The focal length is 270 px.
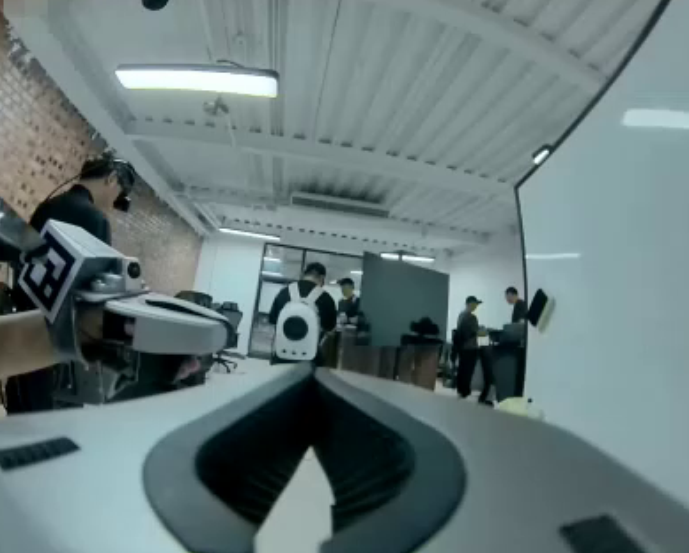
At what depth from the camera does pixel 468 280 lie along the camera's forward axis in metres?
5.40

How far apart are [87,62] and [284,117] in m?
1.94

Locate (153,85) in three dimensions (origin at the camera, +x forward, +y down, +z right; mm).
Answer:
(1254, -1266, -1293)

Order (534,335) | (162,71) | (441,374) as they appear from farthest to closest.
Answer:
(441,374)
(162,71)
(534,335)

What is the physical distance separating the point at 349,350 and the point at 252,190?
2.85 meters

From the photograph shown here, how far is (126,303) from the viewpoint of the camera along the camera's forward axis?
188 mm

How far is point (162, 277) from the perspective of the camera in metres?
3.80

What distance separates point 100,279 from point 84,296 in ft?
0.09

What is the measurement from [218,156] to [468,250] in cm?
504.1

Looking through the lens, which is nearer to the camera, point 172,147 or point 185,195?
point 172,147

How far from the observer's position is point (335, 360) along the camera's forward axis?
2.63 meters

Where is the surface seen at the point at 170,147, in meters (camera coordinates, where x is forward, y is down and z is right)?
(2.724, -1.592, -2.210)

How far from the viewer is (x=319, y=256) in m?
4.88

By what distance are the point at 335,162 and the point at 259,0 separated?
170.8 centimetres

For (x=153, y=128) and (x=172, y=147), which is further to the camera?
(x=172, y=147)

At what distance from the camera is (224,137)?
238.0cm

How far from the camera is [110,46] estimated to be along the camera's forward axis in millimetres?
1158

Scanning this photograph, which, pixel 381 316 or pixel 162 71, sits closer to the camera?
pixel 162 71

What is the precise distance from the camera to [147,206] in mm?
2984

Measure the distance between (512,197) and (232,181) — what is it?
12.993 ft

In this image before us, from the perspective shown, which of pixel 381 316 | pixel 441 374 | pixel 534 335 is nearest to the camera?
pixel 534 335

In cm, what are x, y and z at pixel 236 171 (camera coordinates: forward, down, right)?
(332.7, -144.7, -149.8)

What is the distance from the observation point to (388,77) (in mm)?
1694
